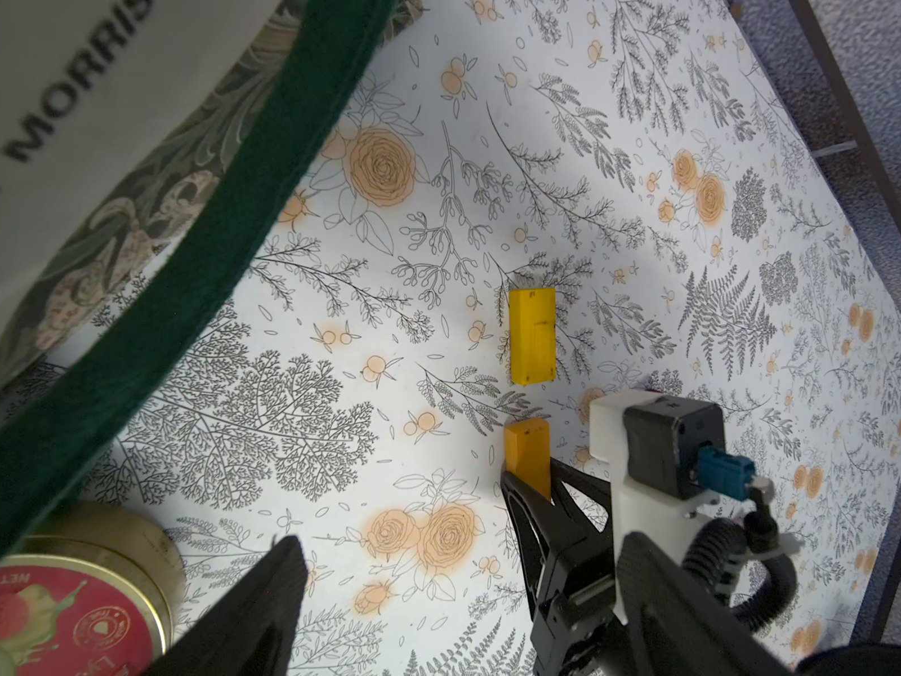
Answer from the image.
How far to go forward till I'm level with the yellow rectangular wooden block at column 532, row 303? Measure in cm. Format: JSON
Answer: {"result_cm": 16.8}
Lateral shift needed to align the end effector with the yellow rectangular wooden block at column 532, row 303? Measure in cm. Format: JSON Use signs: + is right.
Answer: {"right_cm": 4.9}
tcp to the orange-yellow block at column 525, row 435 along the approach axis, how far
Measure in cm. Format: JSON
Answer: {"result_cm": 13.6}
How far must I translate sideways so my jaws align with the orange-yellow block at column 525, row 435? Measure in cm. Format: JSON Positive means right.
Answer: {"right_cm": 4.5}
